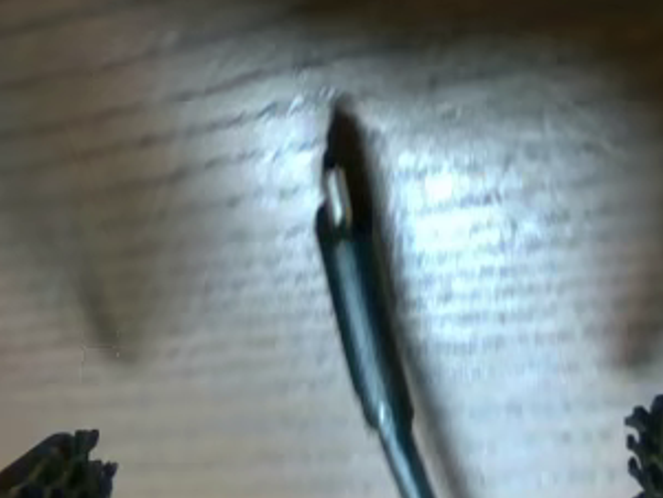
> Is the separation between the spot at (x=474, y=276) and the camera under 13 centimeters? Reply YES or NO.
YES.
